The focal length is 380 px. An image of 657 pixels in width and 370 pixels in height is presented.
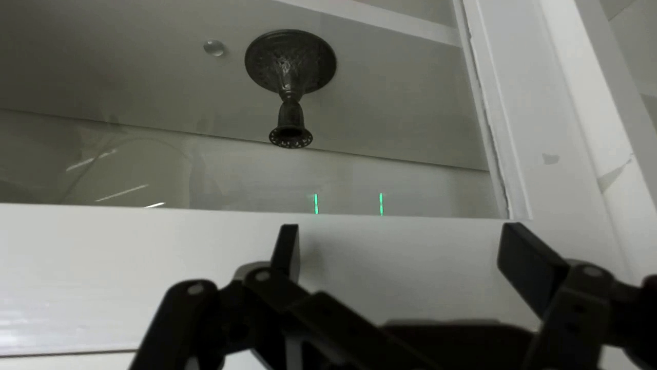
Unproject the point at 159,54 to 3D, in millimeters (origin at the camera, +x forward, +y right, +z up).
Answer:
(390, -178, 138)

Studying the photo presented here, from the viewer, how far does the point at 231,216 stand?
17.1cm

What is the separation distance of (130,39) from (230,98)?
12.6 cm

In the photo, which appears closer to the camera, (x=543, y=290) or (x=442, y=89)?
(x=543, y=290)

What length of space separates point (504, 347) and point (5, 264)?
0.18 metres

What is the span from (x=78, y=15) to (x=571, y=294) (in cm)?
42.3

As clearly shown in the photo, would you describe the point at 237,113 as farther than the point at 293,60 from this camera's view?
Yes

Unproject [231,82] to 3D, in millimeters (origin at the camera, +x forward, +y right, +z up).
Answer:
(439, -117, 122)

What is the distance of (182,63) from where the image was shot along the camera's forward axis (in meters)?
0.41

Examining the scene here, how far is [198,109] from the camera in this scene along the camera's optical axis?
0.49m

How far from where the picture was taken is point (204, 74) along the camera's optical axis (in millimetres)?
424

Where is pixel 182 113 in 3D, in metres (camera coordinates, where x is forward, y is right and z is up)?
(0.493, -0.194, 0.097)

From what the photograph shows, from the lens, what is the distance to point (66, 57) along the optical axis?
15.32 inches

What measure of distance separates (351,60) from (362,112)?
0.341ft

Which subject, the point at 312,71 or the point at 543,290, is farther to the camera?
the point at 312,71

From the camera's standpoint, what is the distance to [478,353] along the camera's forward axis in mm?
85

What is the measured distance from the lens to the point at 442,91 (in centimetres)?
46.7

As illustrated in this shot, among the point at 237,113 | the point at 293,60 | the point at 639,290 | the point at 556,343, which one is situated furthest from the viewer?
the point at 237,113

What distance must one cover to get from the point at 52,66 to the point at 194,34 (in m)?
0.17

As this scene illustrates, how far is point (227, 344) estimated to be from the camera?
11.5 cm

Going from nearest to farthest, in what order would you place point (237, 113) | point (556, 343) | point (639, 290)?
1. point (556, 343)
2. point (639, 290)
3. point (237, 113)

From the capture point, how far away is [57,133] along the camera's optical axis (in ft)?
1.62

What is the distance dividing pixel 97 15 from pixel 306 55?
0.639ft
